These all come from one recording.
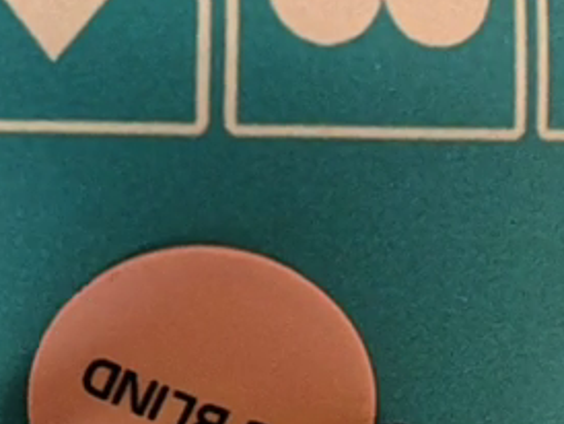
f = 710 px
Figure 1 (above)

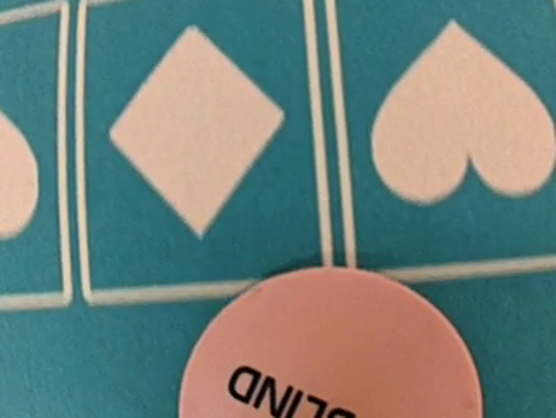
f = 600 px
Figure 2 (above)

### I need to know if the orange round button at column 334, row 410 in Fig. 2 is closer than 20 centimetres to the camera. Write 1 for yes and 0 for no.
1

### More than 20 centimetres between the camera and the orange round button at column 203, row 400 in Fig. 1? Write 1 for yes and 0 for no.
0

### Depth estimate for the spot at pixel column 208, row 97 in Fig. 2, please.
It's about 9.9 centimetres away.

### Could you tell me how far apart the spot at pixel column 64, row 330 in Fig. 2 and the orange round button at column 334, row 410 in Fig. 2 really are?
About 4.8 centimetres apart.

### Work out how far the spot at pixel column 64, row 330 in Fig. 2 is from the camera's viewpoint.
Depth: 9.9 centimetres.

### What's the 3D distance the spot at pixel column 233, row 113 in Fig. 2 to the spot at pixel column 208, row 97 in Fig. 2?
I'd say 0.5 centimetres.

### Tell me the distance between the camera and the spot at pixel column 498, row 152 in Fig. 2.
Roughly 9.4 centimetres.

